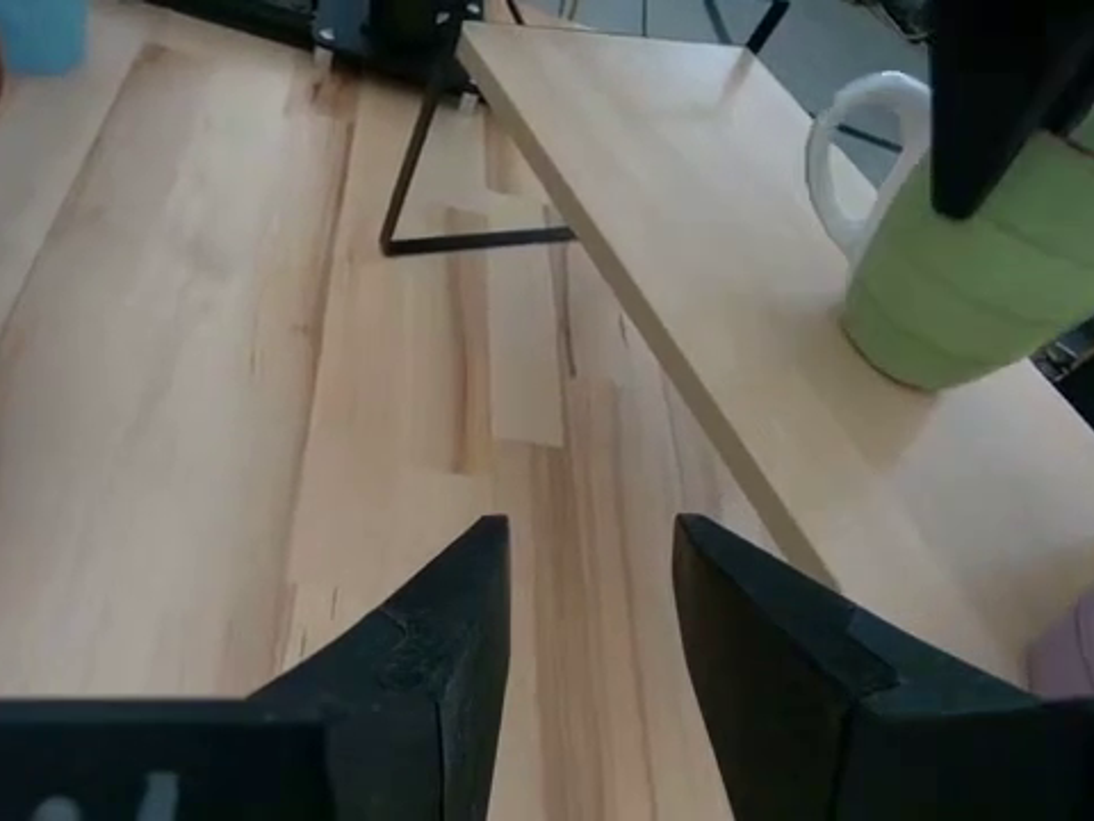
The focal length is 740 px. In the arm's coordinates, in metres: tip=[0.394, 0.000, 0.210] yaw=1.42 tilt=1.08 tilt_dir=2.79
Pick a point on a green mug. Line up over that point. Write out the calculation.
Green mug: at (1003, 252)
Where the gripper would land: below the picture
Gap right in the picture ~ 0.150 m
Gap up in the picture ~ 0.133 m
Picture right, in the arm's axes = (cos(yaw), sin(yaw)) = (cos(1.42), sin(1.42)) = (0.150, 0.989)
Picture up, in the arm's axes = (-sin(yaw), cos(yaw)) = (-0.989, 0.150)
Move = gap right * picture right + gap up * picture up = 0.150 * (0.150, 0.989) + 0.133 * (-0.989, 0.150) = (-0.109, 0.168) m
Target = tip + move = (0.394, 0.000) + (-0.109, 0.168) = (0.285, 0.168) m
Length of the move = sqrt((-0.109)**2 + 0.168**2) = 0.200 m
Already lined up (within 0.02 m)? 0.200 >= 0.02, so no
